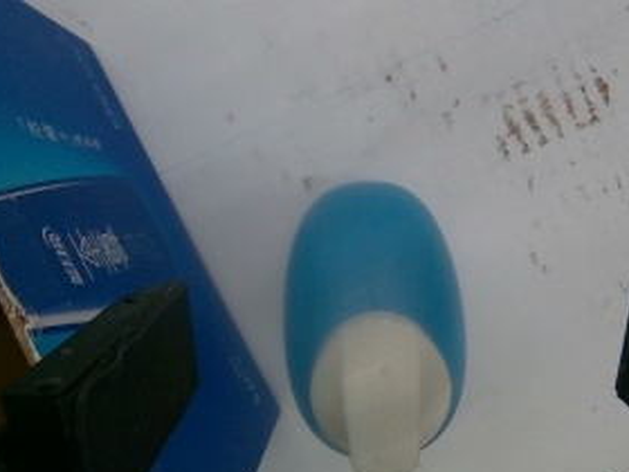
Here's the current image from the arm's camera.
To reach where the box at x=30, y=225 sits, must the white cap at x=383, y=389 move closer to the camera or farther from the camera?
farther

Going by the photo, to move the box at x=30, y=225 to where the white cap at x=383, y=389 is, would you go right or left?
right

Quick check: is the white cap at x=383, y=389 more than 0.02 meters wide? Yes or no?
Yes

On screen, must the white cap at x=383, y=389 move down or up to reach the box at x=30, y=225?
up

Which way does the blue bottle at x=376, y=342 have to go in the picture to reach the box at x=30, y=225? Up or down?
up

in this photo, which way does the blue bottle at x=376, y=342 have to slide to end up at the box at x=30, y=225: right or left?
left

